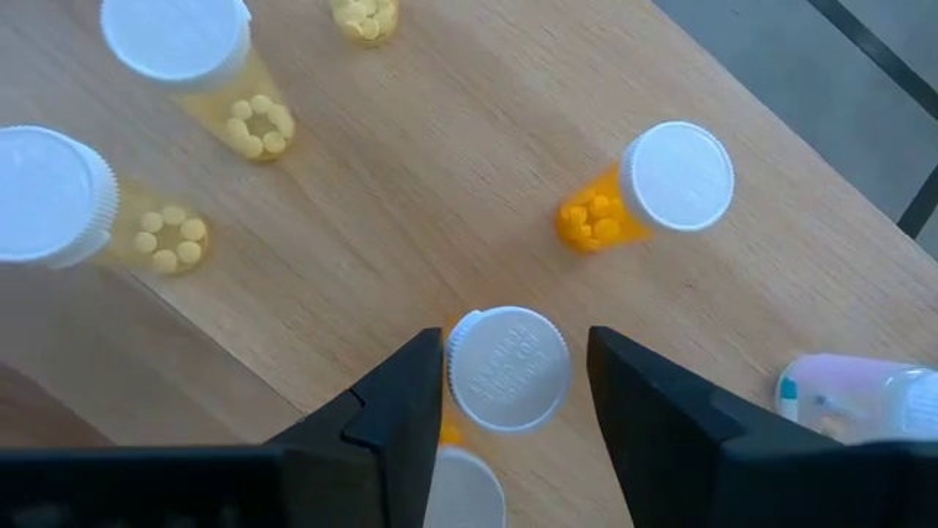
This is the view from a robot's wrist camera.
Nudge the white cap at column 506, row 346 a little leftward in the picture: are the yellow bottle at column 663, row 191 and the white cap at column 506, row 346 then closer together or further apart?
further apart
Which side border of the image, right or left, has less space between it and the yellow bottle at column 663, row 191?
right
